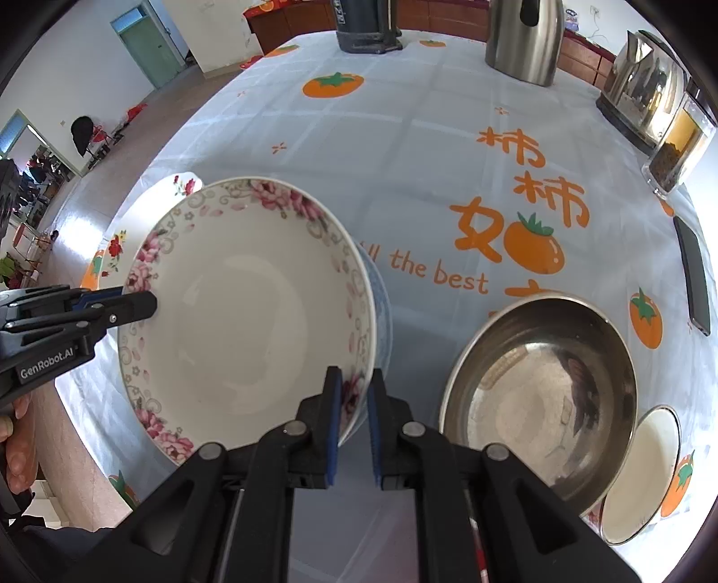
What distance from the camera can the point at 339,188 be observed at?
227 millimetres

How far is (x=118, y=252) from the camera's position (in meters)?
0.241

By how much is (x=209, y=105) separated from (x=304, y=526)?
61.9 cm

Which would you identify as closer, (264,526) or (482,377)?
(264,526)

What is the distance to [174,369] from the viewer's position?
6.31 inches

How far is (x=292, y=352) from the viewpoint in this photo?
0.152m

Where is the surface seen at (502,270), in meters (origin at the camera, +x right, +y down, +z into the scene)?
(0.111, -0.027, 0.180)

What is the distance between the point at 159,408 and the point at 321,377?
116 millimetres

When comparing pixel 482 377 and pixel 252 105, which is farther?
pixel 252 105

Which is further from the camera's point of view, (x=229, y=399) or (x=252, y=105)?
(x=252, y=105)

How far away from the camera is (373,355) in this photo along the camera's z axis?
112 mm

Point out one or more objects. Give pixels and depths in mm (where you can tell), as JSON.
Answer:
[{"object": "phone", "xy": [696, 278]}, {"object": "small white-lined dish", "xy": [642, 476]}, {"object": "steel bowl", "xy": [538, 395], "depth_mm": 136}]

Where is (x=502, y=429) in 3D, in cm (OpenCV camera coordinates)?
(9.2, 7.4, 13.6)

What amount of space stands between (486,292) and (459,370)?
0.090 metres

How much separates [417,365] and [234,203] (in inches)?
6.08

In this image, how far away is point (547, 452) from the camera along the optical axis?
11.8 cm

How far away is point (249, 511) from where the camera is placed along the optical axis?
0.146 feet

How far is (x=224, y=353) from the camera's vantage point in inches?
6.38
